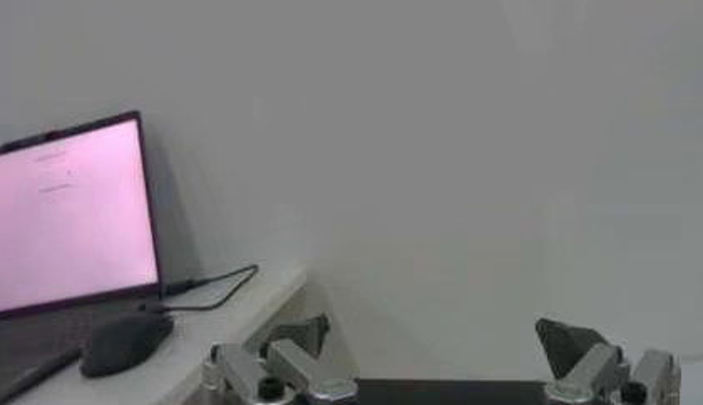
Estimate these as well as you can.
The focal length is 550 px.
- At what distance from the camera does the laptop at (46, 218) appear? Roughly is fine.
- 799 millimetres
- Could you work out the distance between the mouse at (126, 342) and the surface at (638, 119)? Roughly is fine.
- 582 millimetres
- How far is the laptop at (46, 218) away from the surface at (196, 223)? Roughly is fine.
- 205 millimetres
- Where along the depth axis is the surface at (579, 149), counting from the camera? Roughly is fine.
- 618 millimetres
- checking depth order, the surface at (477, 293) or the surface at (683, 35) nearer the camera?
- the surface at (683, 35)
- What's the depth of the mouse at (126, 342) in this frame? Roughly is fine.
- 538 millimetres
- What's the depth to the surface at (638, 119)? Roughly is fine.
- 593 millimetres
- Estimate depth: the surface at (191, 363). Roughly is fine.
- 501 millimetres
